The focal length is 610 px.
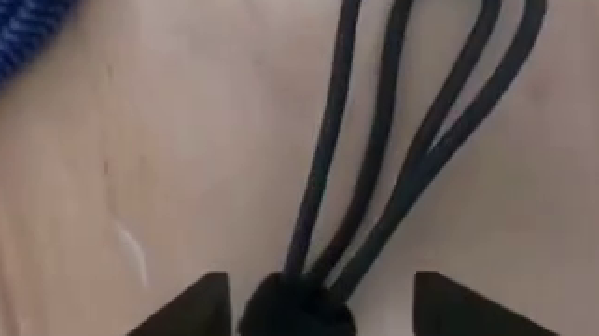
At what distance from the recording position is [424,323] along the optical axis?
9.7 centimetres

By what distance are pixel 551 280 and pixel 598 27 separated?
0.172 ft

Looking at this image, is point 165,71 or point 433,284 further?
point 165,71

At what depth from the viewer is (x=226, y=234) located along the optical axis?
5.09 inches

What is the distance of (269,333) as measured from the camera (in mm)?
117

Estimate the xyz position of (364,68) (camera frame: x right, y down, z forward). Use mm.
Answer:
(13, -20, 125)

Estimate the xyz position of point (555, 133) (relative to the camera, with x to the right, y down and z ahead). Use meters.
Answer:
(0.052, -0.007, 0.126)

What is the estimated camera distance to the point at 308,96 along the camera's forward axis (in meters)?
0.126

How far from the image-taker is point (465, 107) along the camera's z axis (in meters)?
0.125

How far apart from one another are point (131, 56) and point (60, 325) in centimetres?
6.2

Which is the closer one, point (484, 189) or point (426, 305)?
point (426, 305)

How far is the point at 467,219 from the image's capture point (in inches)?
5.03

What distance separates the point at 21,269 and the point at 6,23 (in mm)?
54

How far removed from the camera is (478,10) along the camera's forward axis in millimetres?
124

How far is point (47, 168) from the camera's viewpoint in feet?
0.424

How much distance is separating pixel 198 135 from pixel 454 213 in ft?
0.184

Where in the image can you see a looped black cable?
[396, 154]

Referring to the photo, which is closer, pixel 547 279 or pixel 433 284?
pixel 433 284
